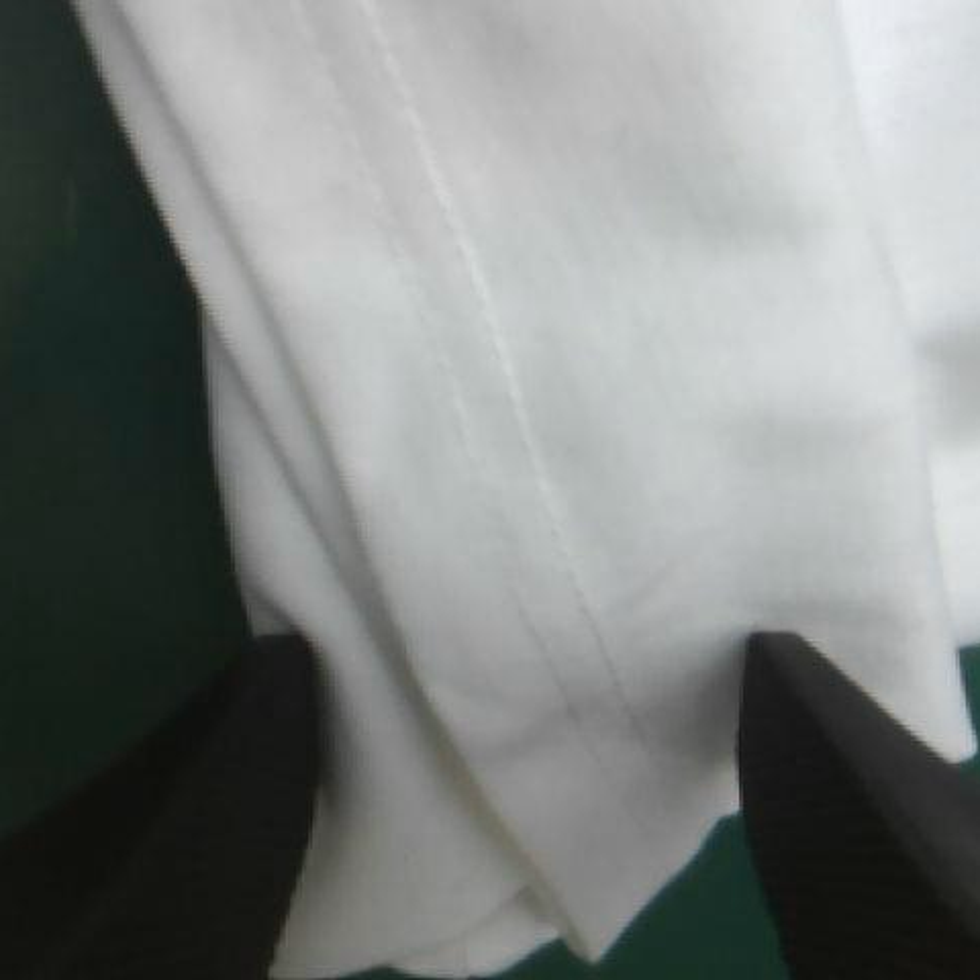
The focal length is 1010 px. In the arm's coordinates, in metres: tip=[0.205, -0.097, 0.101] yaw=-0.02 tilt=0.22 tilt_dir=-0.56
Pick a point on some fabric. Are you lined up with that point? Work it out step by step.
Fabric: at (650, 331)
Going straight down, the gripper lands at: (539, 704)
Gap right in the picture ≈ 0.015 m
Gap up in the picture ≈ 0.042 m
Picture right, in the arm's axes = (cos(yaw), sin(yaw)) = (cos(-0.02), sin(-0.02)) = (1.000, -0.020)
Picture up, in the arm's axes = (-sin(yaw), cos(yaw)) = (0.020, 1.000)
Move = gap right · picture right + gap up · picture up = 0.015 · (1.000, -0.020) + 0.042 · (0.020, 1.000) = (0.016, 0.042) m
Goal = tip + move = (0.205, -0.097) + (0.016, 0.042) = (0.221, -0.055) m
Distance to move = √(0.016² + 0.042²) = 0.045 m
Lined up (within 0.02 m)? 0.045 ≥ 0.02, so no
